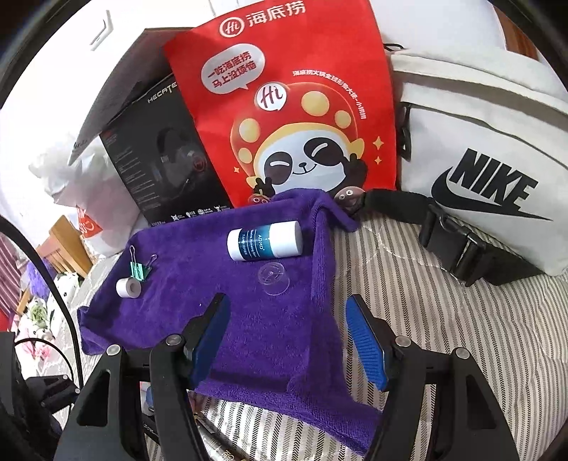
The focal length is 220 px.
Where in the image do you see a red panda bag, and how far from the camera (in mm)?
(284, 106), 197 mm

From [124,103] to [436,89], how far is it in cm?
39.0

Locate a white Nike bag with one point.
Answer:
(479, 170)

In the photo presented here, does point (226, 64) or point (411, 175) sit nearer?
point (226, 64)

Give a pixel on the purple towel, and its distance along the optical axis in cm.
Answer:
(248, 319), 18.7 cm

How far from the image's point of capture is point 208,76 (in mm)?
178

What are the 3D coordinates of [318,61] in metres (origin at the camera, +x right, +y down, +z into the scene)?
(0.030, -0.177, 0.159)

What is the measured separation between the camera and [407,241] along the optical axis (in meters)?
0.207

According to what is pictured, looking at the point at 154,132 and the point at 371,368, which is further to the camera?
the point at 154,132

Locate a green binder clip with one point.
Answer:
(140, 271)

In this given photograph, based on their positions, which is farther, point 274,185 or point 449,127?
point 274,185

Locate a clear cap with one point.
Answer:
(273, 280)

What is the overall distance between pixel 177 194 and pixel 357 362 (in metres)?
0.336

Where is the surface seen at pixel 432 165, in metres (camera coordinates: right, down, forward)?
(0.152, -0.080, 0.183)

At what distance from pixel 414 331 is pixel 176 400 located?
0.542 feet

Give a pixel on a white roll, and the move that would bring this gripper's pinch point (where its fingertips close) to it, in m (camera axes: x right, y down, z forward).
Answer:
(128,287), offset (-0.221, 0.027, 0.107)

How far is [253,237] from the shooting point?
0.217 meters

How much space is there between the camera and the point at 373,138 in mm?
206

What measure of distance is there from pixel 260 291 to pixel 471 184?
0.236 m

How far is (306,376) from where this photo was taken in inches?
4.38

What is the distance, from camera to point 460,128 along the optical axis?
0.135m

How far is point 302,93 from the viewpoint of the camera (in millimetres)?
185

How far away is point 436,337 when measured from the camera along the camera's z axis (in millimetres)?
130
